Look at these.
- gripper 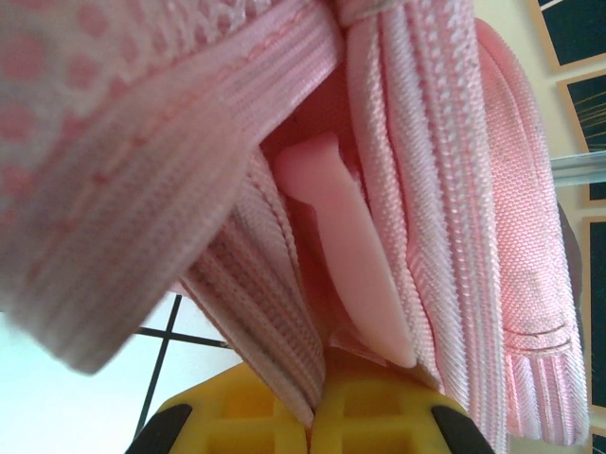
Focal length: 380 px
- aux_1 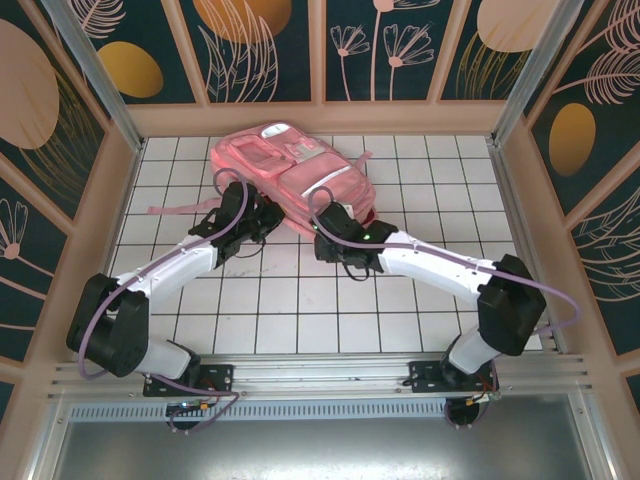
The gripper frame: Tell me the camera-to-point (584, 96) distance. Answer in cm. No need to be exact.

55 cm

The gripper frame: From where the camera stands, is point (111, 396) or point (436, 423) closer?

point (436, 423)

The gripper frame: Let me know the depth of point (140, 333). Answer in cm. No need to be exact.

20 cm

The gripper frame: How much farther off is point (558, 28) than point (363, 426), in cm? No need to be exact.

40 cm

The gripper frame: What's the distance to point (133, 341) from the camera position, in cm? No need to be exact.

20 cm

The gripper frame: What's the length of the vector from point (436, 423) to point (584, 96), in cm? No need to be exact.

67 cm

